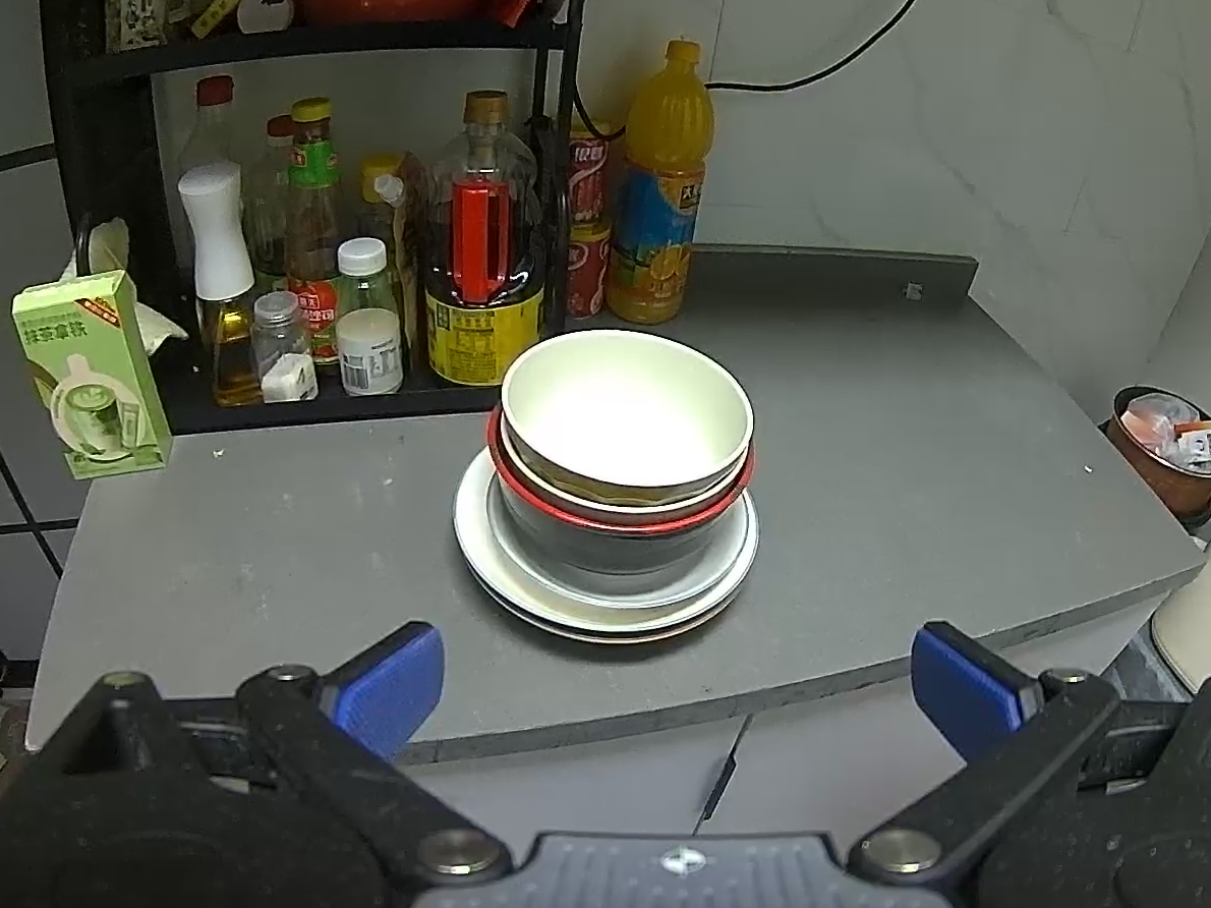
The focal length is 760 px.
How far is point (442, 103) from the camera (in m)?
0.604
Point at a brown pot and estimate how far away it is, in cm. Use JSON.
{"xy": [1188, 493], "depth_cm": 92.4}
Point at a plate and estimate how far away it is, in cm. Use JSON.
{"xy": [481, 553], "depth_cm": 44.8}
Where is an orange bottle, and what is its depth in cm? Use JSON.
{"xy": [674, 121], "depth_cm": 61.0}
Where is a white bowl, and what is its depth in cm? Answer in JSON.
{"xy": [639, 419], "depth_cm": 47.0}
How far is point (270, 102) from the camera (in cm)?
54.1
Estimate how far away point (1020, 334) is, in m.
1.038
